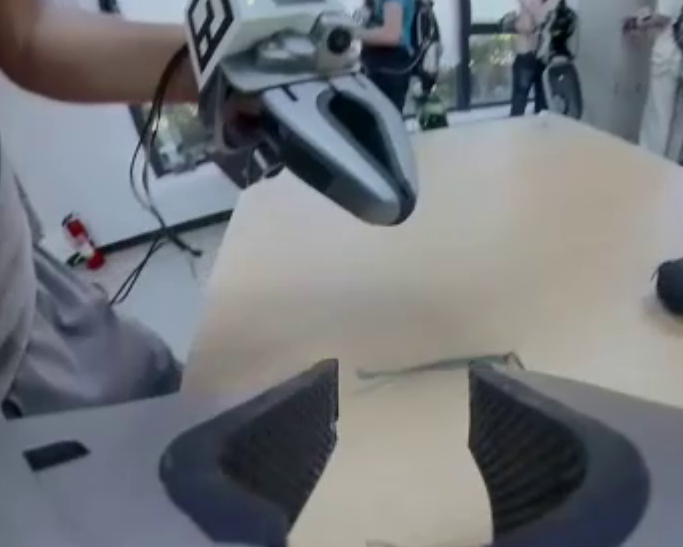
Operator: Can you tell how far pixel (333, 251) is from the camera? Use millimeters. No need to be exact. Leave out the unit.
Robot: 460
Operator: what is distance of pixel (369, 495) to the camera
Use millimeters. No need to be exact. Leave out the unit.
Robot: 225
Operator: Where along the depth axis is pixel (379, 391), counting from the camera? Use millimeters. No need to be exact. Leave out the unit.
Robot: 289
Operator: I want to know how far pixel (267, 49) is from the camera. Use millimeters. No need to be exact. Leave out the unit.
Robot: 152
